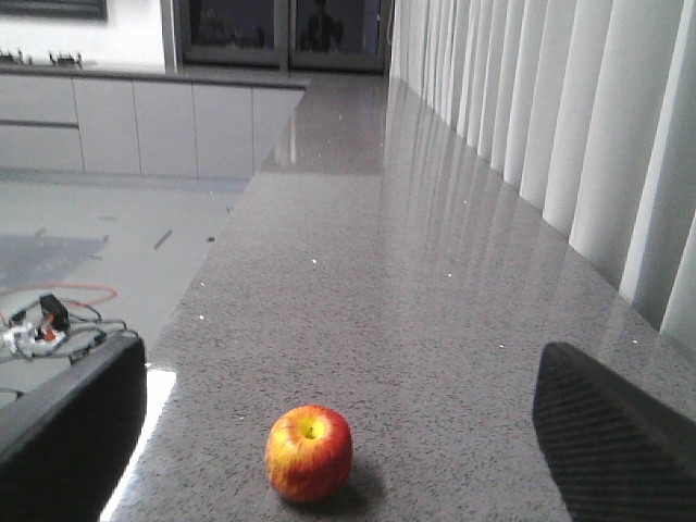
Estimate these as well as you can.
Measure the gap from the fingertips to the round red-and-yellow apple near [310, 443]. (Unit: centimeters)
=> 33.1
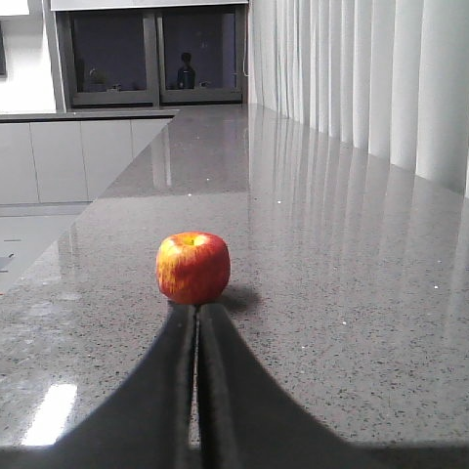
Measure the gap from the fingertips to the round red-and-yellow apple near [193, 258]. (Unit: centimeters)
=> 31.3
